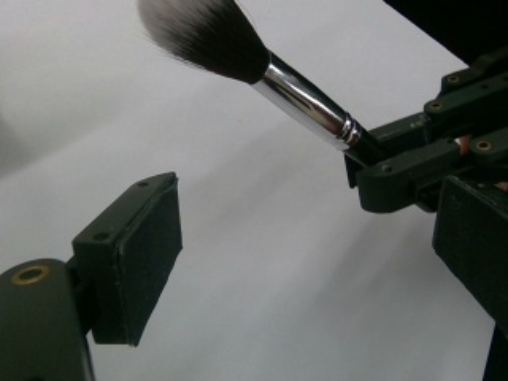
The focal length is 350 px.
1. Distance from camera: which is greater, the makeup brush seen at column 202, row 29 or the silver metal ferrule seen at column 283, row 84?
My answer is the silver metal ferrule.
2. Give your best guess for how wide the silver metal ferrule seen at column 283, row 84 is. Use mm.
12 millimeters
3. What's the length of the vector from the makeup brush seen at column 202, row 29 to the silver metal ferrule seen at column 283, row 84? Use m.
About 0.030 meters.
